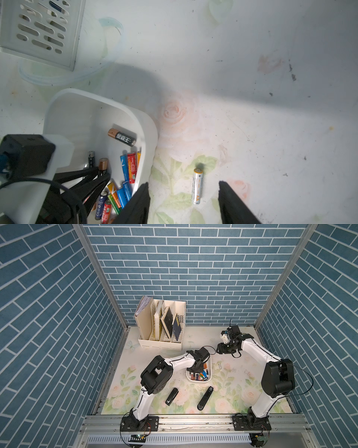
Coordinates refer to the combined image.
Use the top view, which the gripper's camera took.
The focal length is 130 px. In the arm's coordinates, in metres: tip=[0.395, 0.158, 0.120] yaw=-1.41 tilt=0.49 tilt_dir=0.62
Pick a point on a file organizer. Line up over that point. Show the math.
File organizer: pixel (38, 33)
Spot straight below the gripper: (196, 147)
Offset right in the picture ≈ -0.237 m
Offset up in the picture ≈ 0.164 m
Picture right, in the arm's axes = (cos(yaw), sin(yaw)) = (cos(-1.41), sin(-1.41)) = (0.160, -0.987)
Picture up, in the arm's axes = (-sin(yaw), cos(yaw)) = (0.987, 0.160)
Move = offset right × picture right + offset up × picture up = -0.237 × (0.160, -0.987) + 0.164 × (0.987, 0.160) = (0.124, 0.260) m
New position = tip + move = (0.395, 0.158) + (0.124, 0.260) = (0.519, 0.418) m
Distance to move = √(0.124² + 0.260²) = 0.288 m
Already lined up (within 0.02 m)? 0.288 ≥ 0.02, so no
